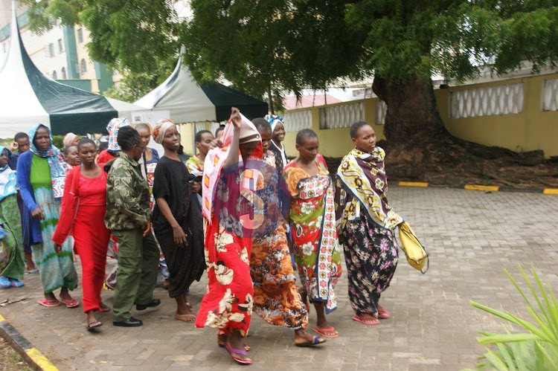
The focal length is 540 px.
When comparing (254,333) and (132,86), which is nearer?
(254,333)

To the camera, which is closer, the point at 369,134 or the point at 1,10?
the point at 369,134

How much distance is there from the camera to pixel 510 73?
14.2m

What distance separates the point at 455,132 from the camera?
1423cm

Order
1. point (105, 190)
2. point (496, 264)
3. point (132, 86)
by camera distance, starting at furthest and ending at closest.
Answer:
1. point (132, 86)
2. point (496, 264)
3. point (105, 190)

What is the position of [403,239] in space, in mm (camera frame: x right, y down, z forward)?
(1065, 458, 4586)

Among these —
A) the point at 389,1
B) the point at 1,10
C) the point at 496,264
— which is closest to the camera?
the point at 496,264

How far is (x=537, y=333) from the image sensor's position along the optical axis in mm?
2318

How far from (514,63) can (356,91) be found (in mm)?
12299

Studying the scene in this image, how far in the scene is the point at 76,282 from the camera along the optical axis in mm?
5699

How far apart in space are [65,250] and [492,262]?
4.78 m

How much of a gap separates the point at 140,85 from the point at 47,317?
1720 cm

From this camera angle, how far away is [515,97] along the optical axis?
41.7 ft

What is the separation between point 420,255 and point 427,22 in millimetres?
6711

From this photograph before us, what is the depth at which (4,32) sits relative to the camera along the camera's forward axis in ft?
104

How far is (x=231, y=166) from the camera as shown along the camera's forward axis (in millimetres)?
3799

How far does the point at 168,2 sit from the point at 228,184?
10.5 metres

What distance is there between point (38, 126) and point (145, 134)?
1107mm

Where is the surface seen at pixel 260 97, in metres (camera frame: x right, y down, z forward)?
(-0.50, -2.32, 14.16)

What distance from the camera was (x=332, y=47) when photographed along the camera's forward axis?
1274 cm

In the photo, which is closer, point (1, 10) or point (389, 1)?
point (389, 1)

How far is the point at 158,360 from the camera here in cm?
413

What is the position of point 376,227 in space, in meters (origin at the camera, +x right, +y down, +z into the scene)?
(0.83, 0.36, 4.56)
